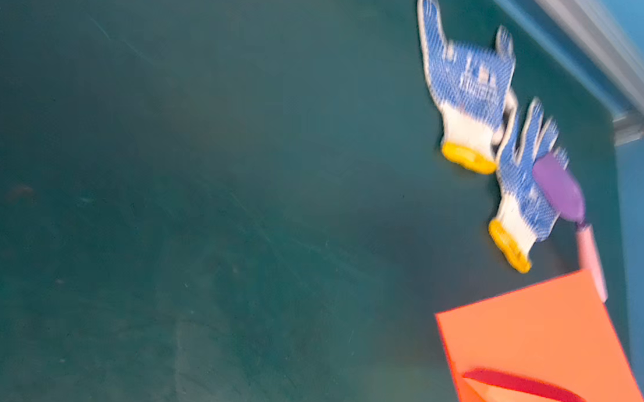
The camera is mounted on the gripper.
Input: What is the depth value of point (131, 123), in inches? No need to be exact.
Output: Approx. 9 in
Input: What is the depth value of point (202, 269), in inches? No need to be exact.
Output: Approx. 9 in
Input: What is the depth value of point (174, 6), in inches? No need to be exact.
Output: Approx. 10 in
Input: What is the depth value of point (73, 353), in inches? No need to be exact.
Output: Approx. 8 in
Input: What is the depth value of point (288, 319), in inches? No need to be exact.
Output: Approx. 10 in
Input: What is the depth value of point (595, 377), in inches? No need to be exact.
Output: Approx. 8 in
